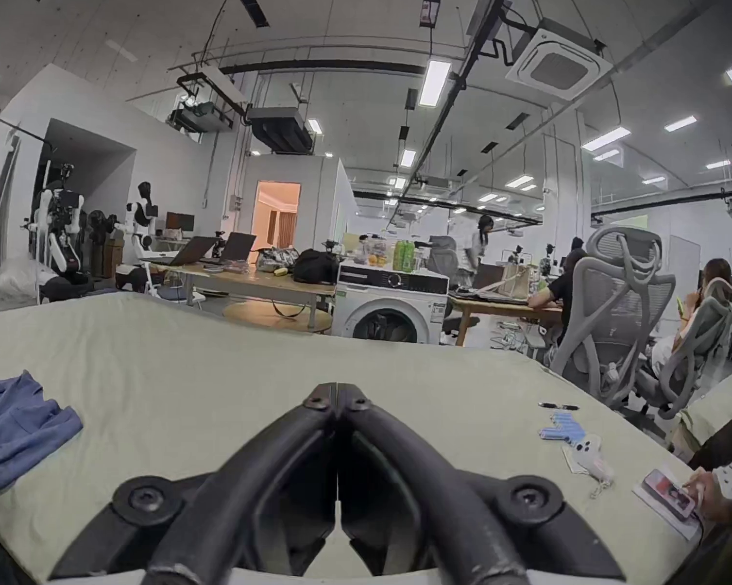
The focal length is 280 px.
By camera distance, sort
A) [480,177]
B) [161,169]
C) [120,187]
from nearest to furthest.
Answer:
1. [120,187]
2. [161,169]
3. [480,177]

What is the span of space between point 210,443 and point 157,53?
25.630 feet

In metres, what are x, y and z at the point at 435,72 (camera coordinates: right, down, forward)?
(1.007, -2.837, 2.790)

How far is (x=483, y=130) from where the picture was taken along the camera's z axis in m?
7.034

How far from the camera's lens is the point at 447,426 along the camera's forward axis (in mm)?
554

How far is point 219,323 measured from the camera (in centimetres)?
101.3

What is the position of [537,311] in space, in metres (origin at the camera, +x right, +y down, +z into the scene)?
(0.954, 0.123, 1.359)

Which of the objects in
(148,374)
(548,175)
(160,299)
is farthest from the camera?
(548,175)

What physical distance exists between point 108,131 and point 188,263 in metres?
4.076

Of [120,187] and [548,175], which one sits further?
[548,175]

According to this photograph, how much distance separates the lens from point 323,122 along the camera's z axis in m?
7.371

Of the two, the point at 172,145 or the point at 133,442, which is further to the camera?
the point at 172,145

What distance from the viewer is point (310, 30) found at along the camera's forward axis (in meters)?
3.513

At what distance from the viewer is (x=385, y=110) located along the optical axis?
21.874 feet

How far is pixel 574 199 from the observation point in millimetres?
5117

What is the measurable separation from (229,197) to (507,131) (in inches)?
320.63

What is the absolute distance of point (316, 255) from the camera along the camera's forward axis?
1393mm

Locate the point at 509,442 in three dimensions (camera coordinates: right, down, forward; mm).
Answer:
(307, 320, 486)

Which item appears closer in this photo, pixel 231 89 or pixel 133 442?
pixel 133 442

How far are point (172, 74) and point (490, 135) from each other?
8.990 metres

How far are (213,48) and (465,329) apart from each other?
22.413 feet

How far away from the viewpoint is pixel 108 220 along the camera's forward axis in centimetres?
289.1

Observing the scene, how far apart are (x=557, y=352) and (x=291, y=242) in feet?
20.317
